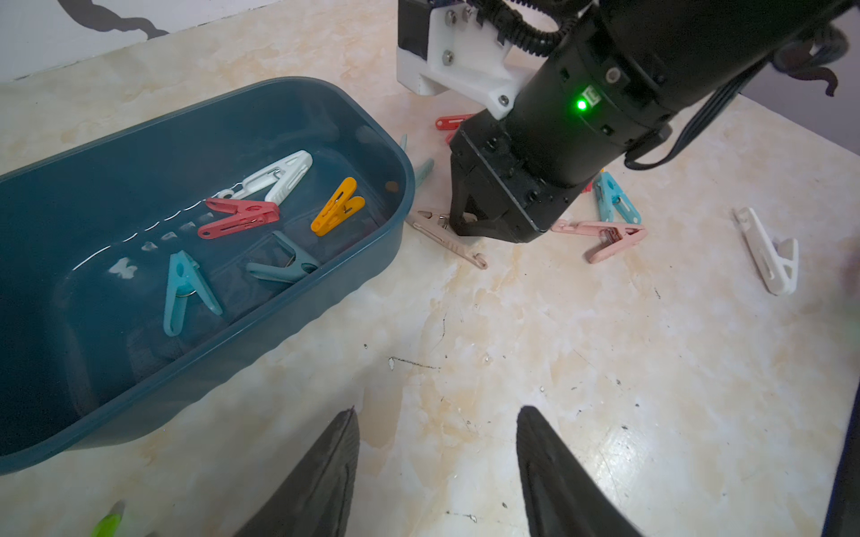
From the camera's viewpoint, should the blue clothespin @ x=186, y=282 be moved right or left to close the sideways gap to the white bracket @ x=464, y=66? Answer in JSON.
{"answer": "right"}

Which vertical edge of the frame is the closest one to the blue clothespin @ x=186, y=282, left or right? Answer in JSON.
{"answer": "left"}

